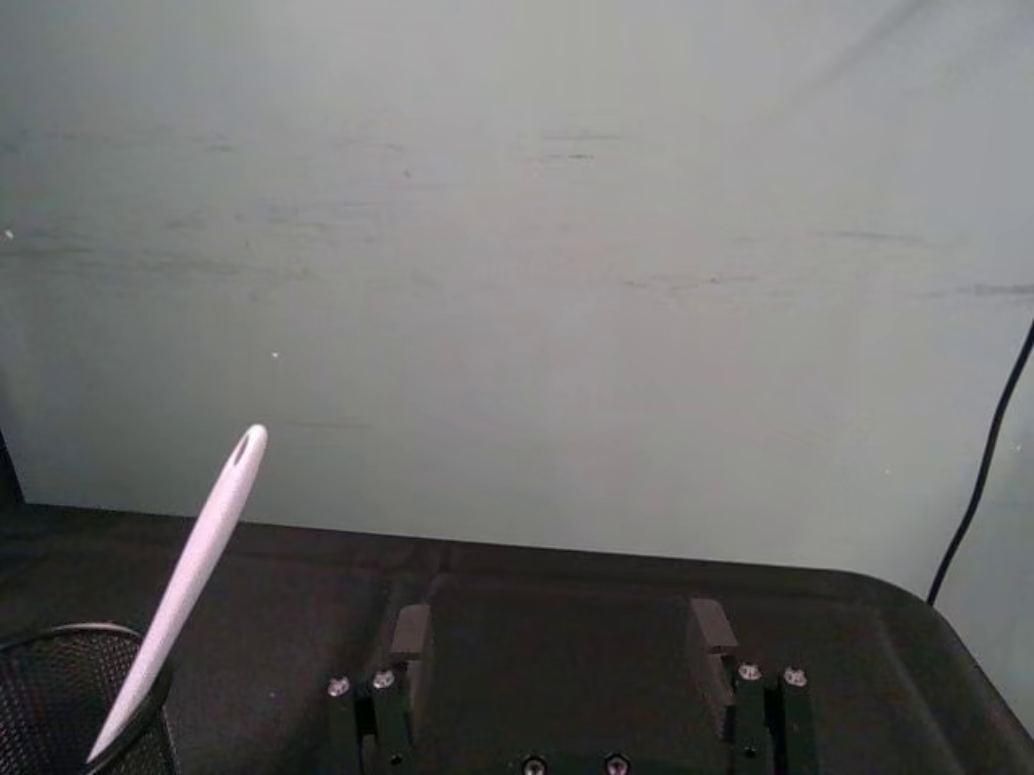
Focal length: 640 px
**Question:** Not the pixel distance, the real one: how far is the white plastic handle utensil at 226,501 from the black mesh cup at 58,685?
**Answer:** approx. 111 mm

